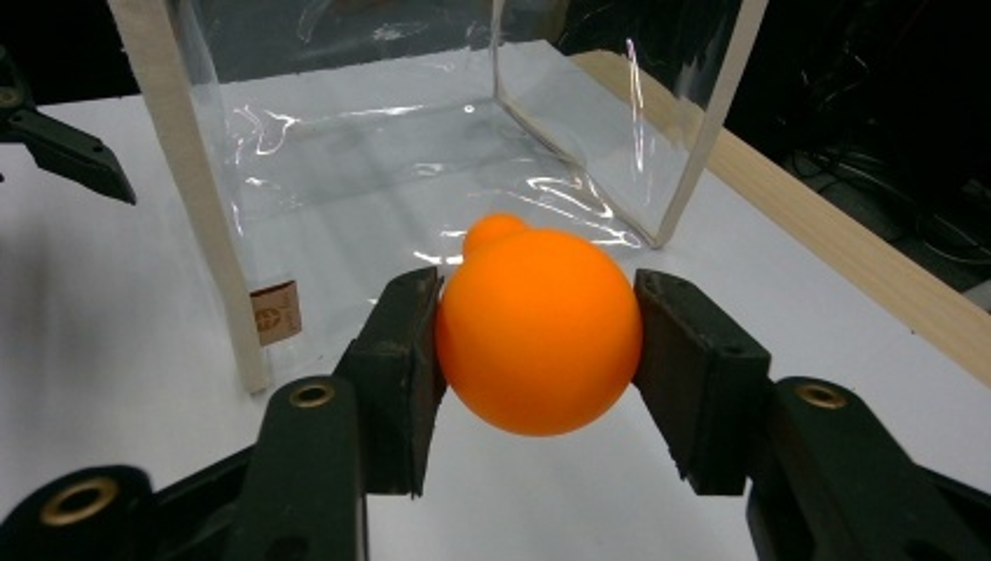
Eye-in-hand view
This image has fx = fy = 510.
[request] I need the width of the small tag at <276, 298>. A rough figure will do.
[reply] ~16 mm
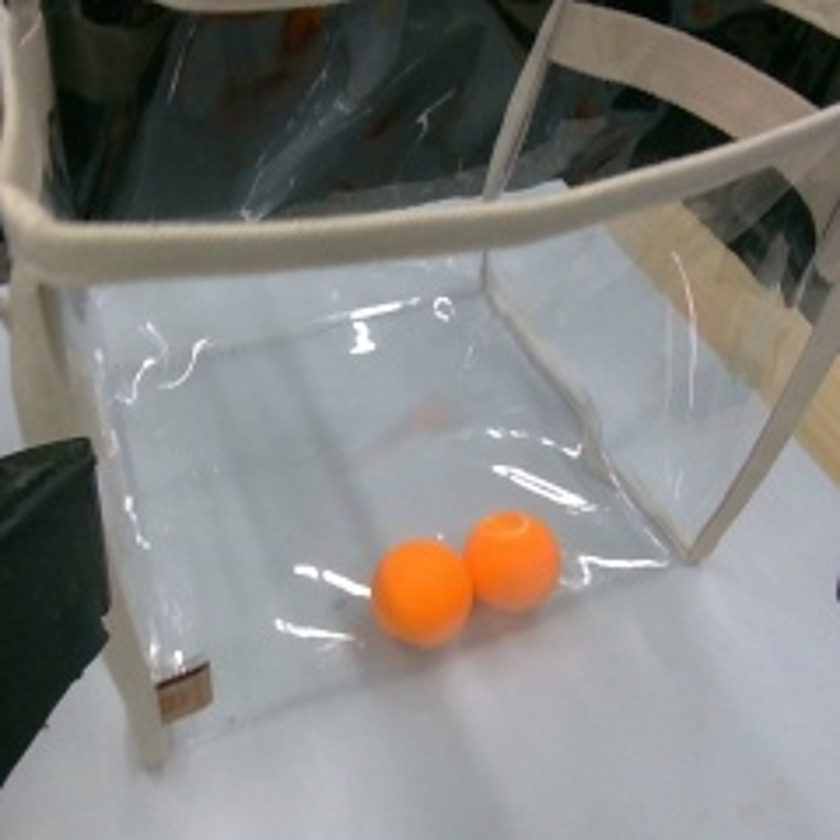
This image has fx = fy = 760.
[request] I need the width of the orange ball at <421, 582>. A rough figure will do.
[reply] ~38 mm
